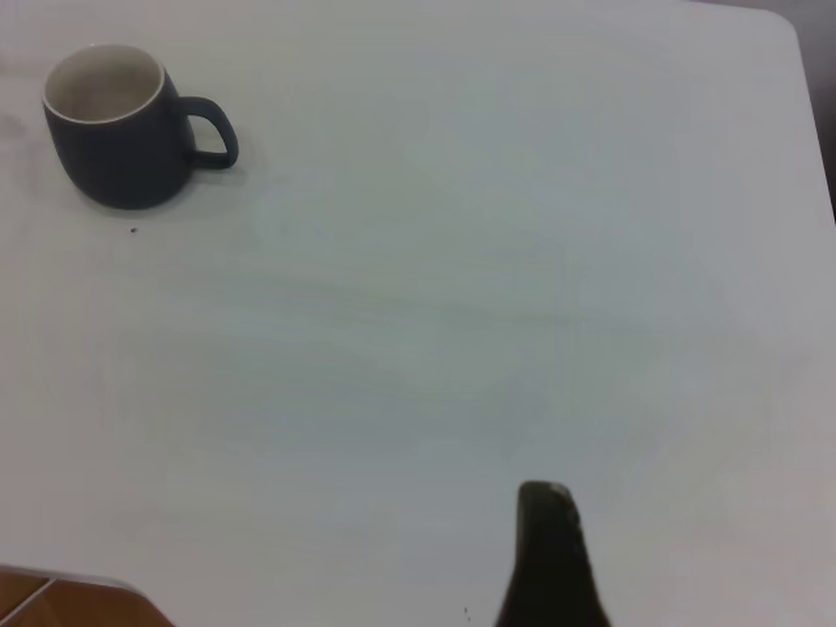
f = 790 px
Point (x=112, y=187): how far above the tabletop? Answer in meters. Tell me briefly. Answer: It's 0.028 m up.
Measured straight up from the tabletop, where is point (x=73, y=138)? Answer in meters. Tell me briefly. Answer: It's 0.074 m up.
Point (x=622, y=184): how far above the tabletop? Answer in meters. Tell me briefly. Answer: It's 0.000 m up.
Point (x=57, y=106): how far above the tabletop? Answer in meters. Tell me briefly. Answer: Its height is 0.081 m.
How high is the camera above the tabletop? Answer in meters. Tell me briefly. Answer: The camera is at 0.464 m.
